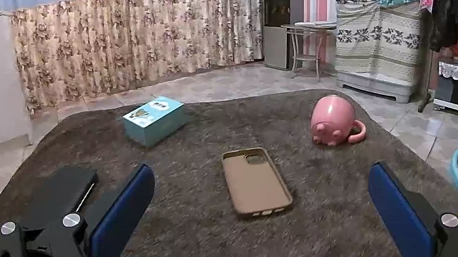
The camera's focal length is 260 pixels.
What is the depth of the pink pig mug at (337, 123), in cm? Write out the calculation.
Actual size ≈ 9.2 cm
Endpoints: (333, 94), (340, 144)
Size in the image = √((340 - 333)² + (144 - 94)²) = 50 px
Depth = focal length × actual size / size in the image = 260 × 9.2 / 50 = 47.8 cm
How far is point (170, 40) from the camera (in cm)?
258.6
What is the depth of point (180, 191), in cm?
34.0
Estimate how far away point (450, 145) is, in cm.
130.0
